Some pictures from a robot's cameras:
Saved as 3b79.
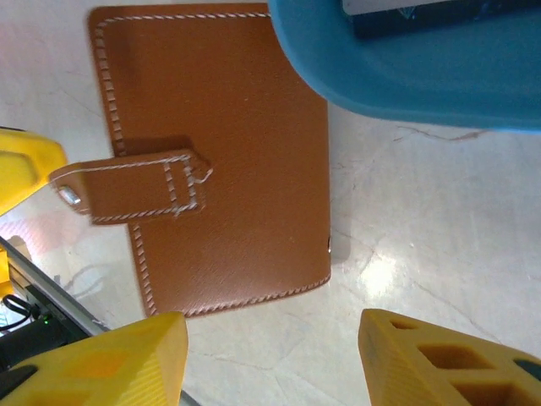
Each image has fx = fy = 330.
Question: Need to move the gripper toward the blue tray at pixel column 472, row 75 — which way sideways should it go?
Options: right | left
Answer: right

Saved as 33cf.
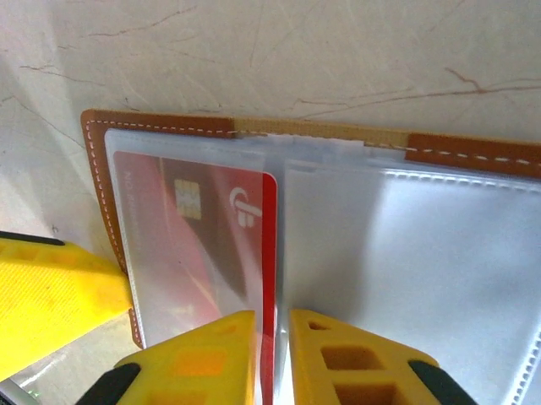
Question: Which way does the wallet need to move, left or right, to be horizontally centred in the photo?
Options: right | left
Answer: left

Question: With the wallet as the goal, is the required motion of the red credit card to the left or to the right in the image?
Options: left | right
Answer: right

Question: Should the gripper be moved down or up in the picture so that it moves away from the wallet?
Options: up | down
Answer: down

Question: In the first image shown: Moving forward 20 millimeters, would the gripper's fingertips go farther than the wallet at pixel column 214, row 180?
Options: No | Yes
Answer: No

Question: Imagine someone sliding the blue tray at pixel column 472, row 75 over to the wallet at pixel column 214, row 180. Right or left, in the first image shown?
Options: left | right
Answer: left

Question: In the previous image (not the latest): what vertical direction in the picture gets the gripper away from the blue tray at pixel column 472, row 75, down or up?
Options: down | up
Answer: down

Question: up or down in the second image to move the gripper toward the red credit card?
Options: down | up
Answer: up

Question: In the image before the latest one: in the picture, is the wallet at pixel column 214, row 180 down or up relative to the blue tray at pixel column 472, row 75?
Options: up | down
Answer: down

